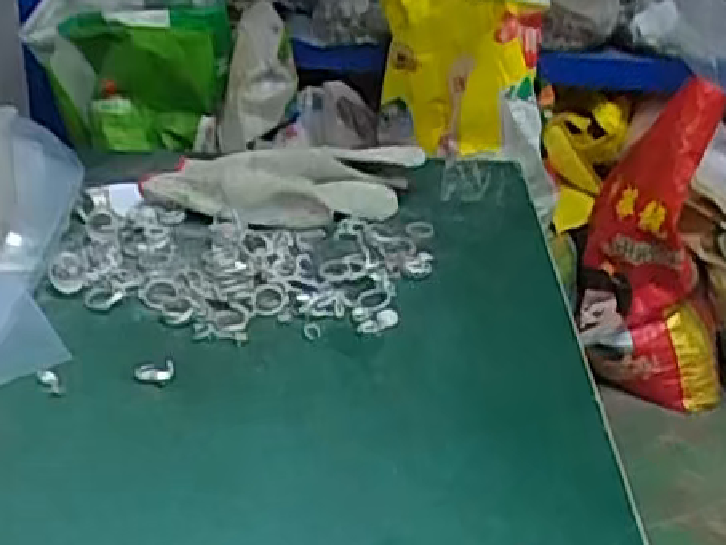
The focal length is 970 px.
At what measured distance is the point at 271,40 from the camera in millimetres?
1782

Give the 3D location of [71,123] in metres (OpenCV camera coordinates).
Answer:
(-0.547, -0.279, 1.811)

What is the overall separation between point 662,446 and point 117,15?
1.217m

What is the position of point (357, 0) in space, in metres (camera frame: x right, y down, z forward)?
(-0.010, -0.499, 1.768)

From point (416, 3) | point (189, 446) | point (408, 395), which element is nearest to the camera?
point (189, 446)

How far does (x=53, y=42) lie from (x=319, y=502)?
1397mm

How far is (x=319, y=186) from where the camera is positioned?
69.9cm

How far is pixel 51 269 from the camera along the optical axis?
59.8cm

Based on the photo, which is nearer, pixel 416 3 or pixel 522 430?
pixel 522 430

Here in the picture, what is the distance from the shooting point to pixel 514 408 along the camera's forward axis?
51.3 centimetres

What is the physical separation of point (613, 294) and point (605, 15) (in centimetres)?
51.1

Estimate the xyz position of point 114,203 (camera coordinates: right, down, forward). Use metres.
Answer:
(-0.181, -0.050, 0.704)

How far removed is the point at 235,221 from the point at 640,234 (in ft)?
3.791

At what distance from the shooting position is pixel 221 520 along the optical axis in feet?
1.437

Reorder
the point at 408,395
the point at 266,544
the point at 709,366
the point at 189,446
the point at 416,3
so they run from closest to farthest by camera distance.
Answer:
the point at 266,544 → the point at 189,446 → the point at 408,395 → the point at 416,3 → the point at 709,366

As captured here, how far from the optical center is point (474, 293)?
628mm

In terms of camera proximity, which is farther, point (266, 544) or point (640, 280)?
point (640, 280)

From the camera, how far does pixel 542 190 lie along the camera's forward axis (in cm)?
166.4

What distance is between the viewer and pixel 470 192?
2.505ft

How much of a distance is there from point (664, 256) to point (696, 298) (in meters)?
0.108

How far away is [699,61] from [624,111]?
0.542ft

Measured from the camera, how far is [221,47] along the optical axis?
170.8 cm

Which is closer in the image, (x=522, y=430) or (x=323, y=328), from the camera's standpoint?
(x=522, y=430)
